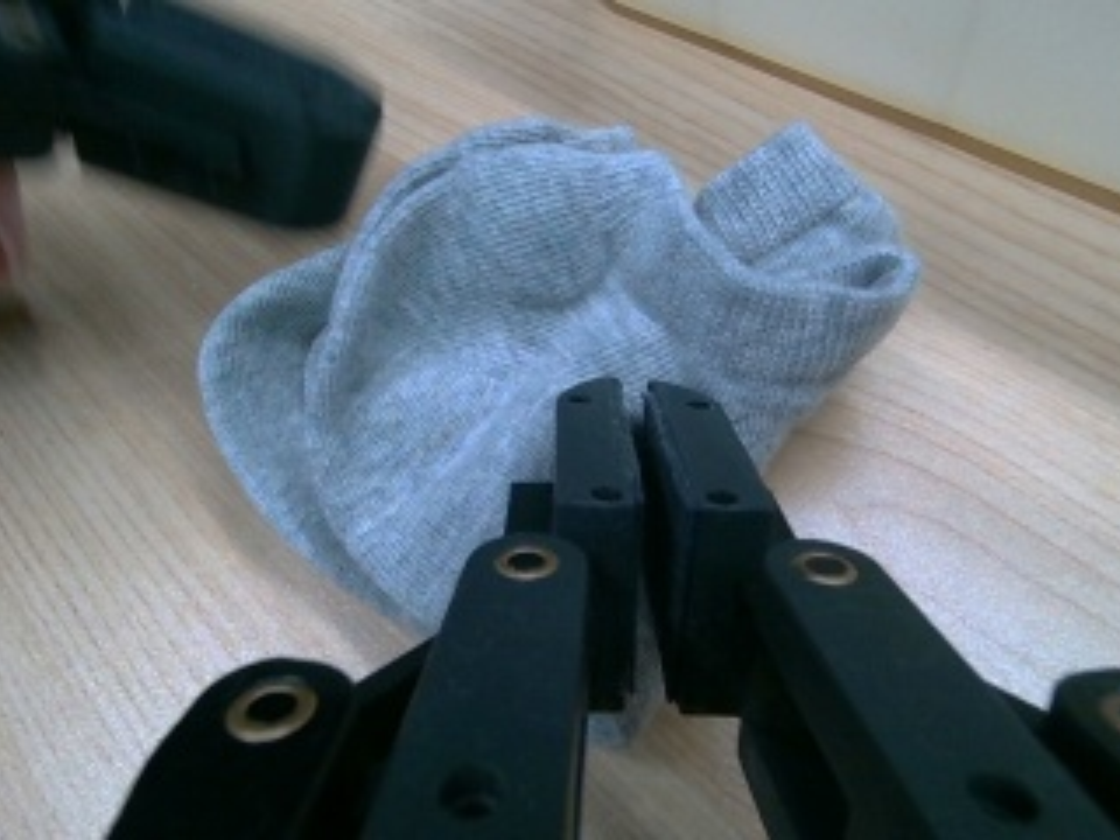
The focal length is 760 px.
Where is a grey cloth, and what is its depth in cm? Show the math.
Location: (537, 271)
Edges: (243, 484), (857, 177)
Apparent size = sqrt((857 - 243)^2 + (484 - 177)^2) = 686 px
Real size: about 8.7 cm
Distance from the camera = focal length * real size / apparent size = 760 * 8.7 / 686 = 9.6 cm
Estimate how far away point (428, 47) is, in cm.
19.9
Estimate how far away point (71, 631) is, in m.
0.118
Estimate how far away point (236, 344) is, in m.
0.098
